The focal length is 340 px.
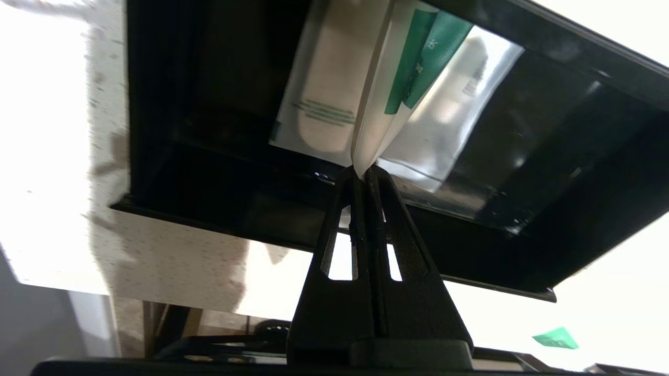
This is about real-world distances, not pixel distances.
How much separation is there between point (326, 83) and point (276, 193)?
0.177ft

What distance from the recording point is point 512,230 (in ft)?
0.664

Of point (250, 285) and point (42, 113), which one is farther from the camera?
point (250, 285)

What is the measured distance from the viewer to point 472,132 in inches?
6.15

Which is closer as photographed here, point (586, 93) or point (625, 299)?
point (586, 93)

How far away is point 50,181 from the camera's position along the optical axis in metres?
0.188

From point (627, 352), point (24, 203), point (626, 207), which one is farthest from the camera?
point (627, 352)

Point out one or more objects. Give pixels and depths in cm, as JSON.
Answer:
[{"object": "box", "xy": [156, 172], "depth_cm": 13.8}]

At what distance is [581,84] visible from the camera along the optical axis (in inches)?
5.59

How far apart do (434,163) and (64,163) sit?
0.191 metres

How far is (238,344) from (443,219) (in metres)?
0.347

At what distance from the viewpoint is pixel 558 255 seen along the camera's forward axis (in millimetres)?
177

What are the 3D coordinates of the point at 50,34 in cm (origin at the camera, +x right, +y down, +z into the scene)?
(-11.7, -6.4, 13.9)

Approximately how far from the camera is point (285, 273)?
25.5 cm

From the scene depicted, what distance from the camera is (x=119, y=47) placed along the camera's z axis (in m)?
0.144

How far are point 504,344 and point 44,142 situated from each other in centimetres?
41.1

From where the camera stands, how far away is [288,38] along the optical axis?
131 millimetres

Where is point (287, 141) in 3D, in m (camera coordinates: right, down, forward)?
(-0.022, -0.022, 0.150)
